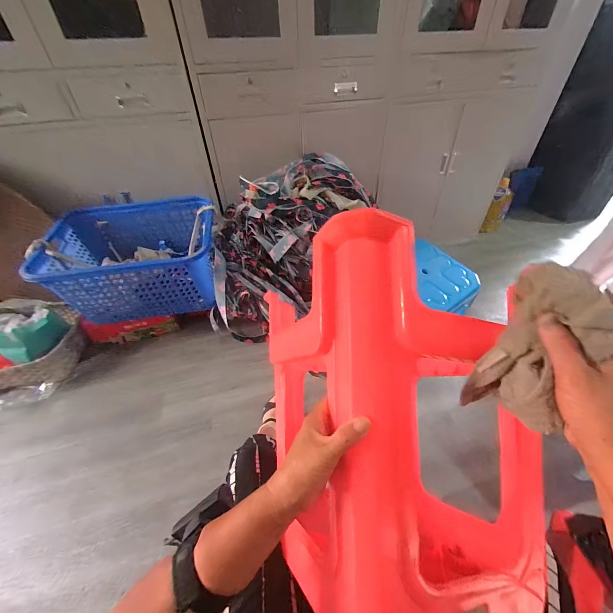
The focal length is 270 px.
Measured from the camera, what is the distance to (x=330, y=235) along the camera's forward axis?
331mm

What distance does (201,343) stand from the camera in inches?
48.05

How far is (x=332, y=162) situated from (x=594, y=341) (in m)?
1.197

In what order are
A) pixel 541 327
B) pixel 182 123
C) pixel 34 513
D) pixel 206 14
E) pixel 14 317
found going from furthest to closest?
pixel 182 123 → pixel 14 317 → pixel 206 14 → pixel 34 513 → pixel 541 327

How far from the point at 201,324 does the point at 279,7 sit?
123.9cm

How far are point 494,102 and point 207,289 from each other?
1.864 metres

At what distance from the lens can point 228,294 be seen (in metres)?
1.062

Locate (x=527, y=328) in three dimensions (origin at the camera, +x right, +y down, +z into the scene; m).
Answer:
(0.214, 0.022, 0.263)

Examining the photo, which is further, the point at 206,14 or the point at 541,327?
the point at 206,14

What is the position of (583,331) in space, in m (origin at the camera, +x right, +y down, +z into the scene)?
(0.238, 0.021, 0.233)

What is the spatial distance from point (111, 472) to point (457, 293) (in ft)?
4.021

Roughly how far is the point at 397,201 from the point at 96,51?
1.475 meters

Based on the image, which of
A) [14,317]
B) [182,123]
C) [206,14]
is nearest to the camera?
[206,14]

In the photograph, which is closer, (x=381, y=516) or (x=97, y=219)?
(x=381, y=516)

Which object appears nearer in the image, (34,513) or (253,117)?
(34,513)

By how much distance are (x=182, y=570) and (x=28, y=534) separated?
36.40 inches

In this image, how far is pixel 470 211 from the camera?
6.217 feet

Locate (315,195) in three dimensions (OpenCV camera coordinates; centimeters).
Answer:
(3.8, -46.7, 114.1)

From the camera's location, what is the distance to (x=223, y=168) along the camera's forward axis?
1.246 metres

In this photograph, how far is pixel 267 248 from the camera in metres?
1.090

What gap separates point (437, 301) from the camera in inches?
30.53

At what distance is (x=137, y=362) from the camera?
47.34 inches

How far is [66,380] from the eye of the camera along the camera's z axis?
106.9 cm
